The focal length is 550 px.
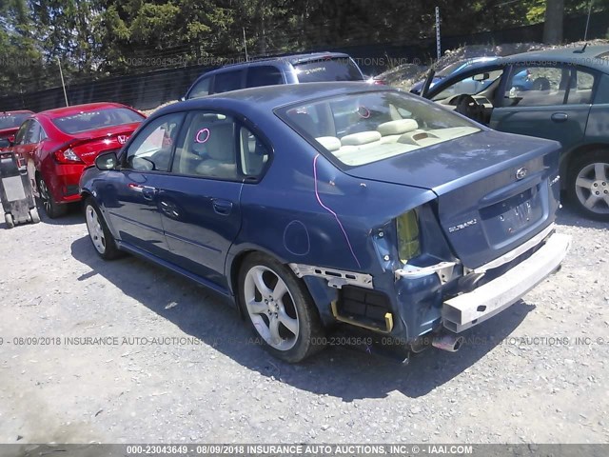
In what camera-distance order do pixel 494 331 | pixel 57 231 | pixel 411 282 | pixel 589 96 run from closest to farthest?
pixel 411 282, pixel 494 331, pixel 589 96, pixel 57 231

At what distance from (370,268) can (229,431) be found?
121 cm

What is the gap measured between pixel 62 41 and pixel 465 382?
1322 inches

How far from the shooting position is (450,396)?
3.10 meters

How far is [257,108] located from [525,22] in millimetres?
29169

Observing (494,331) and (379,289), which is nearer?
(379,289)

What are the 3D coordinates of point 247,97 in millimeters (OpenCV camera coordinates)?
(-404, -935, 3924)

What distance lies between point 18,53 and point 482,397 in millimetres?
33389

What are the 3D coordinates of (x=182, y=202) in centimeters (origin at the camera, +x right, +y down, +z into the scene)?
(-90, -19, 402)

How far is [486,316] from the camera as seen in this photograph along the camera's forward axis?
302 centimetres

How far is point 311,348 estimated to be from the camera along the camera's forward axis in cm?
332

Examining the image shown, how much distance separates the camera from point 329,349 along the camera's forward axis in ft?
12.1

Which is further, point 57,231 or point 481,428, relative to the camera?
point 57,231

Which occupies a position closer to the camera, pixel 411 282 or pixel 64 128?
pixel 411 282

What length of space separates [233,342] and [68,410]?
1.14m

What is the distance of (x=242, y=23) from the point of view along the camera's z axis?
27766mm

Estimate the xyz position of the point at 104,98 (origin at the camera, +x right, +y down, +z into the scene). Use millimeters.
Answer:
(-8609, -5583, 23609)

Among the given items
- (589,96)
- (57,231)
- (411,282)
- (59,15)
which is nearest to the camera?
(411,282)

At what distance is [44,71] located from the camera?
101 feet

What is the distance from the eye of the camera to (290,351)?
3.46m

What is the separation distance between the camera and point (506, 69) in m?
6.04

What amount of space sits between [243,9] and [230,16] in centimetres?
94

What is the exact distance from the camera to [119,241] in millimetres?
5340
